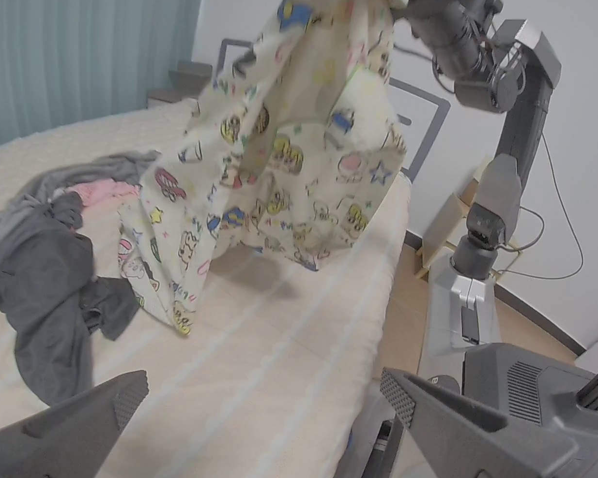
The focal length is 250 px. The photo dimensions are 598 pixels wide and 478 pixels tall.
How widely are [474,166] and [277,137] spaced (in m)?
1.401

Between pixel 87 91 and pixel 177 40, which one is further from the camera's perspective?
pixel 177 40

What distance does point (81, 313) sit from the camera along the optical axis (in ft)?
0.804

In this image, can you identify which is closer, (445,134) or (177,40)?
(445,134)

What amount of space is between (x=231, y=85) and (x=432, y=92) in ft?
4.403

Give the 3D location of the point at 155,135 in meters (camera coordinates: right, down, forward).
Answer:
(-0.576, -0.433, 0.881)

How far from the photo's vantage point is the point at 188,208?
27.0cm

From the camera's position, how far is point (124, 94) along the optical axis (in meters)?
1.223

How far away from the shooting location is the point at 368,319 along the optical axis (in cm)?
47.4

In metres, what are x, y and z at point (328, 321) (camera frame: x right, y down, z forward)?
(0.054, 0.145, 0.434)

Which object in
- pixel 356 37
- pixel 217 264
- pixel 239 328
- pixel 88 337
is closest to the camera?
pixel 356 37

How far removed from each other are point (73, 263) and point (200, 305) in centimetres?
20.4

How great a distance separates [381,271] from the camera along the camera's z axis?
60.5cm

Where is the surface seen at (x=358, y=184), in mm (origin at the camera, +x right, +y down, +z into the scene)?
(60, -54, 247)

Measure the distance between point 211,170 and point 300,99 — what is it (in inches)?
4.34

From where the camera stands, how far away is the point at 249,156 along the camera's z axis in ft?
0.843

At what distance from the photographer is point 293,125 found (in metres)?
0.229

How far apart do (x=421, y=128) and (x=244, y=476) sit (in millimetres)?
1516

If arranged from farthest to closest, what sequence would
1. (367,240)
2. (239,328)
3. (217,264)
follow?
(367,240) > (217,264) > (239,328)

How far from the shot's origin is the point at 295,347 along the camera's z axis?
37.2 cm

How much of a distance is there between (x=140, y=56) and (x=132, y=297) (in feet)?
5.812

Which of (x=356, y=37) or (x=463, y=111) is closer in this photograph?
(x=356, y=37)

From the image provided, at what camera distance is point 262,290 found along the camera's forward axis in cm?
44.2
